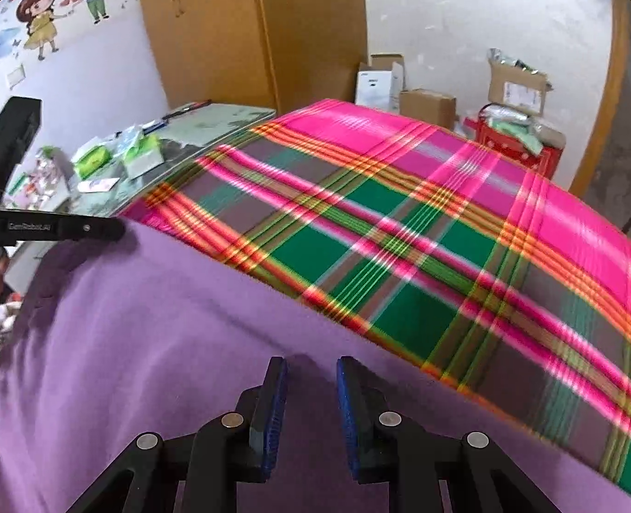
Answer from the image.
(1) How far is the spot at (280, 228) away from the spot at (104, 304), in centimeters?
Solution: roughly 14.0 centimeters
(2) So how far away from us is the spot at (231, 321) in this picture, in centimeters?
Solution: Maybe 14.6 centimeters.
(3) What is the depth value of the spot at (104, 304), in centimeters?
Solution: About 16.1 centimeters.
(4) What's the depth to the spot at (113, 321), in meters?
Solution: Looks like 0.151 meters.
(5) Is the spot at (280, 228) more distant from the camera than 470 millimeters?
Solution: No
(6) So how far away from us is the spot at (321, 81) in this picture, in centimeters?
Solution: That's 90.7 centimeters.
